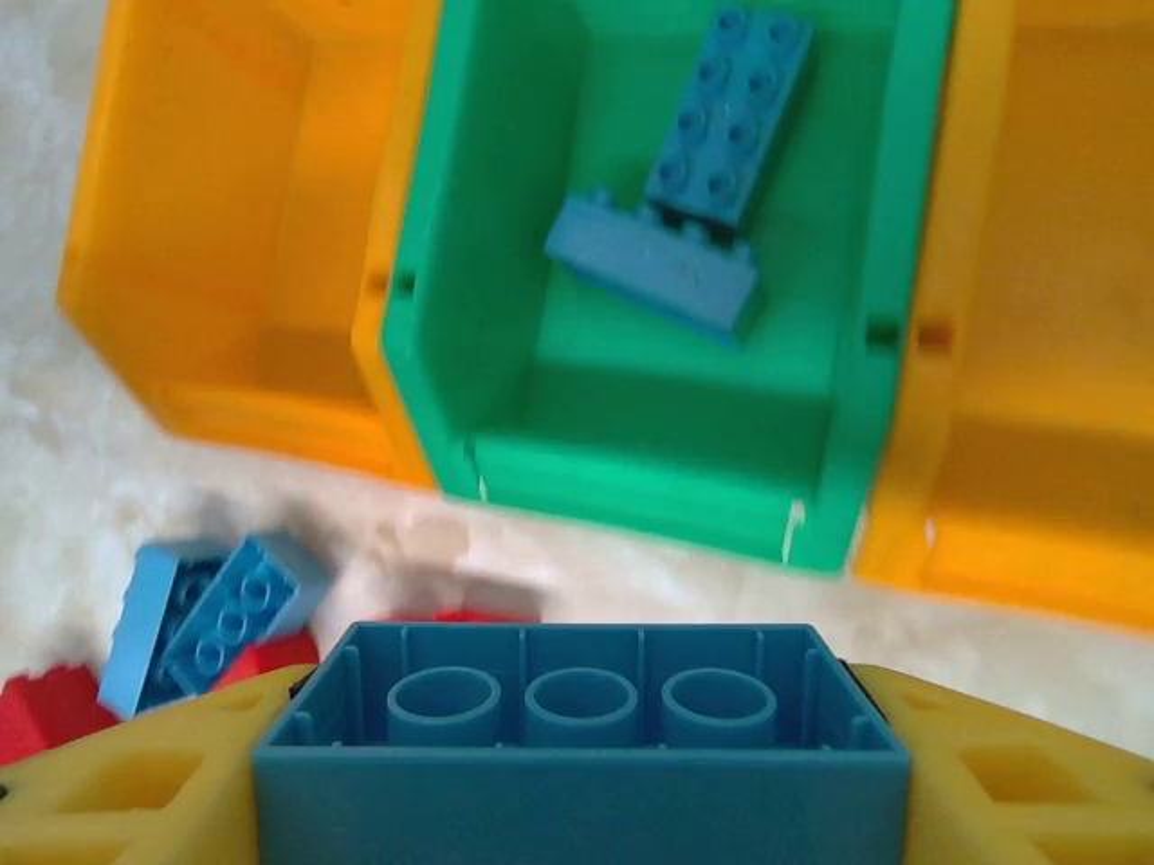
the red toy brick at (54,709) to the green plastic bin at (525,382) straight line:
23.9 centimeters
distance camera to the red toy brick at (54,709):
28.7 centimeters
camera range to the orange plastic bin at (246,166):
26.7 centimeters
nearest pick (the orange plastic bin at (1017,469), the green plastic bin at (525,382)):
The orange plastic bin
